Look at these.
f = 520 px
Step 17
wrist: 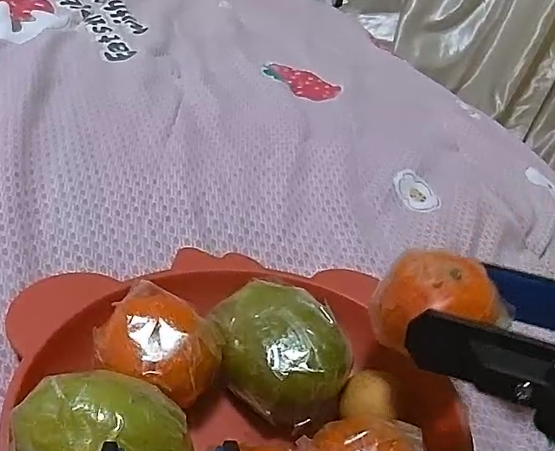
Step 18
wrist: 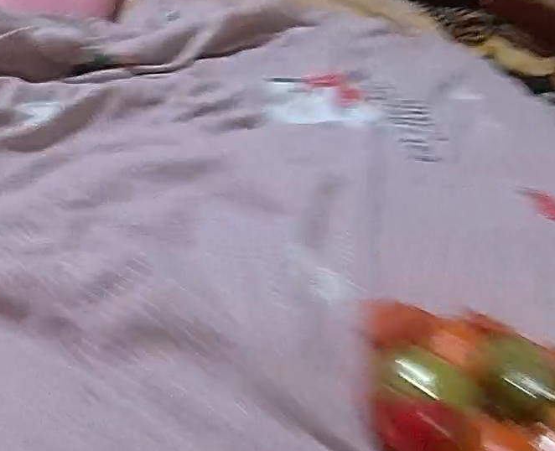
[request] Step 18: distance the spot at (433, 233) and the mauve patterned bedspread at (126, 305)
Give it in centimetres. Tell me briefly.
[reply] Somewhere around 22.9 cm.
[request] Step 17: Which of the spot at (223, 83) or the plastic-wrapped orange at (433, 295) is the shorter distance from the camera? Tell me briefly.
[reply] The plastic-wrapped orange at (433, 295) is closest.
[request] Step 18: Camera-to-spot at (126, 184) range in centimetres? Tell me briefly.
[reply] Estimated at 31.4 cm.
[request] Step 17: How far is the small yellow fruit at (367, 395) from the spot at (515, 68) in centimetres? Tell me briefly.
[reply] About 148.3 cm.
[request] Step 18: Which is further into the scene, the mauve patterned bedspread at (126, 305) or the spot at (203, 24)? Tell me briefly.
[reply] The spot at (203, 24), by depth.
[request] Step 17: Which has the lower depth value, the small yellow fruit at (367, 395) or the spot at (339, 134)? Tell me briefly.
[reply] The small yellow fruit at (367, 395) is nearer.
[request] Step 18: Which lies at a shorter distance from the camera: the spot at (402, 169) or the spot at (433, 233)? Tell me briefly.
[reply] The nearer one is the spot at (433, 233).
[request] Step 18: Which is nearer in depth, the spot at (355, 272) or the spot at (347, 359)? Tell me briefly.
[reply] Going with the spot at (347, 359).
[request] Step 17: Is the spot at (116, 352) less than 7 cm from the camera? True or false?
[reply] false
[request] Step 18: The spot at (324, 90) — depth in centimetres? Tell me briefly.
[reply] Close to 55.2 cm.
